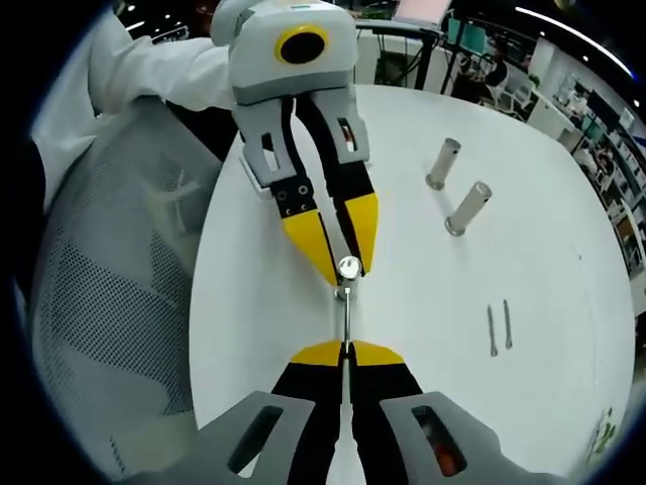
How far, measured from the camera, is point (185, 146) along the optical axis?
0.206 m

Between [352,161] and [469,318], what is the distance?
0.171 metres

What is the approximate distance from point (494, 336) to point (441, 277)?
0.284ft

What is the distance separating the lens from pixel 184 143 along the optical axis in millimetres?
204

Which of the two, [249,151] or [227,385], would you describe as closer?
[249,151]

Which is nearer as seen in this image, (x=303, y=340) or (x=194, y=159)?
(x=303, y=340)

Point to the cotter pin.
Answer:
(345,316)

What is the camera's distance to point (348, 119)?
12.2 centimetres

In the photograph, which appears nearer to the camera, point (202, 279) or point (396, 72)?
point (202, 279)

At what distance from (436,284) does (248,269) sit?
0.175 m

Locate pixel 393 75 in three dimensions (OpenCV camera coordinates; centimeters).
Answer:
(56.1, -170.0, 155.6)

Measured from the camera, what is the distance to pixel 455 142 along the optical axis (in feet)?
0.610

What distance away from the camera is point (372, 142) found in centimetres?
27.5

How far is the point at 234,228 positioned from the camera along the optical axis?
0.678 ft

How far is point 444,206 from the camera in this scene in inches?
8.84

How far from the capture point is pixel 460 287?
179mm

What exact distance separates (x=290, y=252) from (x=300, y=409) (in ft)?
0.512

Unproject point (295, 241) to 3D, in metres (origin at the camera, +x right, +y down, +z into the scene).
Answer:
(-0.023, -0.003, 0.116)
